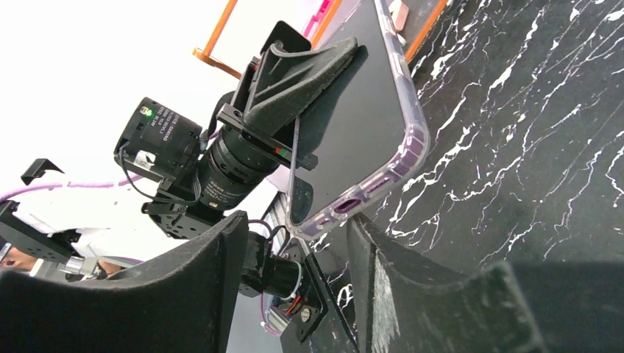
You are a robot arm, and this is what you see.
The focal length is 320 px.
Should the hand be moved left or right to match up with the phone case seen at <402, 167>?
In the photo, the phone case seen at <402, 167> is found to the right of the gripper.

